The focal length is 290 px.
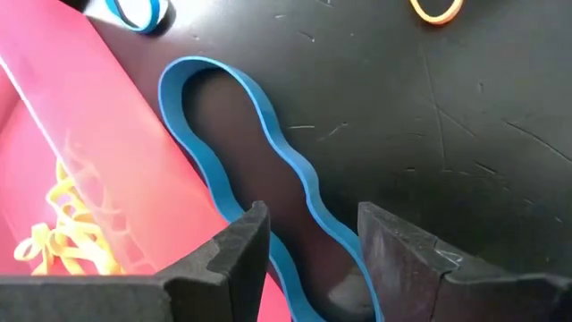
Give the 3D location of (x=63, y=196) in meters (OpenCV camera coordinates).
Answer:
(-0.143, 0.021, 0.182)

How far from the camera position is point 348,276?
0.429 ft

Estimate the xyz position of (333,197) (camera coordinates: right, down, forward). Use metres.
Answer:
(0.020, 0.015, 0.131)

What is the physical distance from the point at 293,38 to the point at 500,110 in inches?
3.52

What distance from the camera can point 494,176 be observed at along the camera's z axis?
107 mm

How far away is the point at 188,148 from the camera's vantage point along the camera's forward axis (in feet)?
0.48

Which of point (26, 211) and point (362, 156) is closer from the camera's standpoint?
point (362, 156)

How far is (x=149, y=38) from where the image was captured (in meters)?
0.17

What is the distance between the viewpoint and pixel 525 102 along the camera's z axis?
0.10 metres

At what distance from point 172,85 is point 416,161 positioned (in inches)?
4.93

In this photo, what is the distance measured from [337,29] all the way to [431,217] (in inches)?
3.48

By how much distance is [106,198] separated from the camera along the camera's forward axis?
4.06 inches

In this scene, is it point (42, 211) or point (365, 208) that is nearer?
point (365, 208)

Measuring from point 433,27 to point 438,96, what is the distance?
2.7 cm

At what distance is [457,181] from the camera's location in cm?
11.1

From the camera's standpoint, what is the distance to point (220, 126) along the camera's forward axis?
0.15m

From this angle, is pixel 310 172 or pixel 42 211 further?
pixel 42 211
